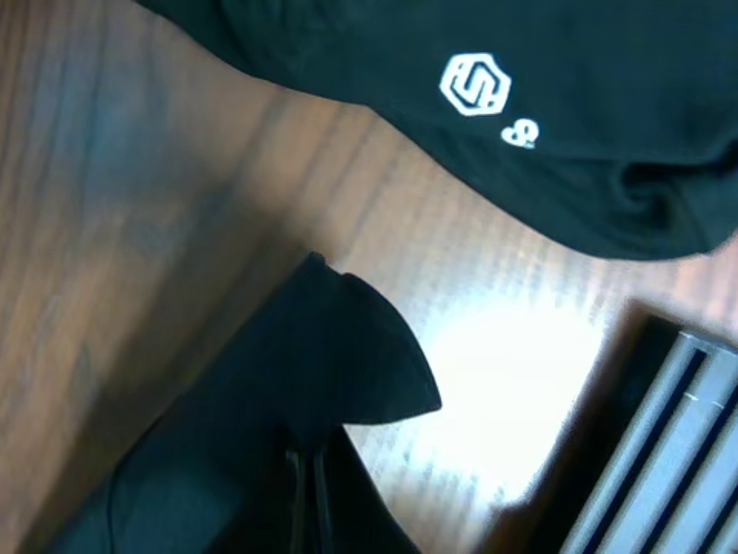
> Tell me how wide the small white logo at (474, 85) is. Tell me briefly.
My estimate is 2.5 centimetres.
> Depth estimate for the small white logo at (474, 85), please. Tell me briefly.
17.4 centimetres from the camera.
